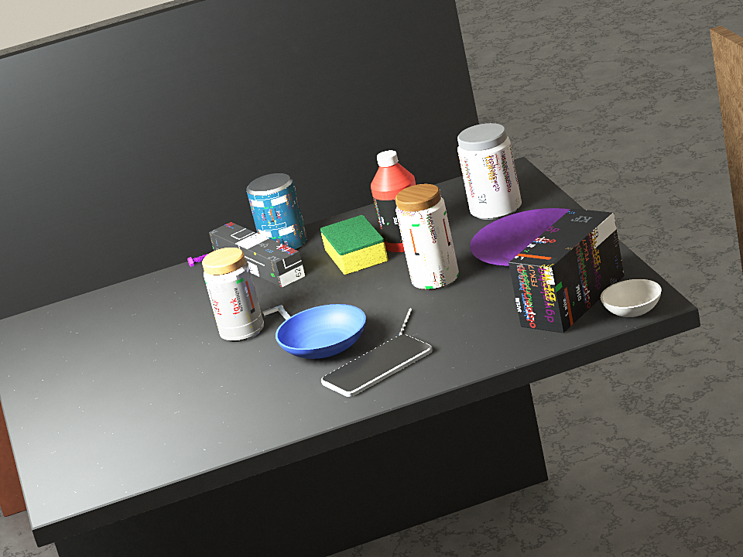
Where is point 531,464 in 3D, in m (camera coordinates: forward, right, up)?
(3.617, 0.309, -0.360)

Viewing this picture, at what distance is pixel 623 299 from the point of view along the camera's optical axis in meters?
2.531

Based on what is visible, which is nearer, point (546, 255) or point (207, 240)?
point (546, 255)

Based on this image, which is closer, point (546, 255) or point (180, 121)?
point (546, 255)

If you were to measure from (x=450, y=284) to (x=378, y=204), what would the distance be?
0.195 meters

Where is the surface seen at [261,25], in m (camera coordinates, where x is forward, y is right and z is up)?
(3.138, -0.184, 0.425)

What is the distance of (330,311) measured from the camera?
264.0 centimetres

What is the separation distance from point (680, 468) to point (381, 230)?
3.422 ft

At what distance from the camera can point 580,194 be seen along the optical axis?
15.768 feet

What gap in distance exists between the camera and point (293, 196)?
2.886 metres

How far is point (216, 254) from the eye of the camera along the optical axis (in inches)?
104.37

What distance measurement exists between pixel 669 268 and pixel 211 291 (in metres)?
1.930

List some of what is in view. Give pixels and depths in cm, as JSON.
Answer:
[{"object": "phone", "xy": [376, 365], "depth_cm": 250.4}, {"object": "box", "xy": [261, 254], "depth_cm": 282.1}]

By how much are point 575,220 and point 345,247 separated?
391mm

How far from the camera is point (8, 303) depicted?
125.75 inches

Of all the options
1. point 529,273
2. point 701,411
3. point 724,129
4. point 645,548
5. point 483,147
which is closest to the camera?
point 529,273

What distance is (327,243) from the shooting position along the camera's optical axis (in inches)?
112.07

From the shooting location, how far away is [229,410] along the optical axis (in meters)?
2.494
